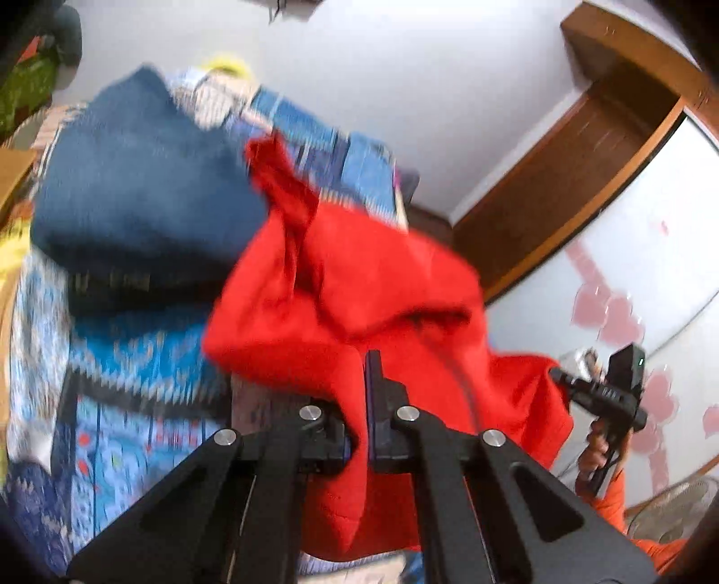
[request] Work out which of point (541, 296) and the blue patterned bedspread at (135, 382) is closer to the camera.
[reply] blue patterned bedspread at (135, 382)
[request] Need to know if point (233, 391) is further from the camera than point (450, 111).
[reply] no
[request] How far away from the viewer does point (568, 268) sit (millimetres)? Digits only.
[reply] 1058
